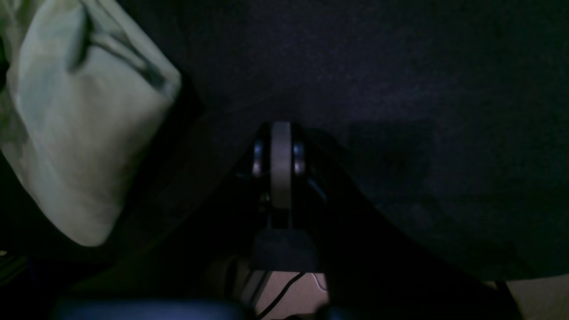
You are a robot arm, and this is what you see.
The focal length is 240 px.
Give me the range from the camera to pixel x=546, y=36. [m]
The camera is 0.100 m from pixel x=546, y=36.

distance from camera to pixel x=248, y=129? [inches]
Estimated at 6.1 in.

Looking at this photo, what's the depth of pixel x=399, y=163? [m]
I'd say 0.135 m.

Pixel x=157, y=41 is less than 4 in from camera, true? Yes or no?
No

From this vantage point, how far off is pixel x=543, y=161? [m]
0.115 m or so.

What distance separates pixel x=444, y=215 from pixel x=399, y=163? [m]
Roughly 0.040 m in a straight line.

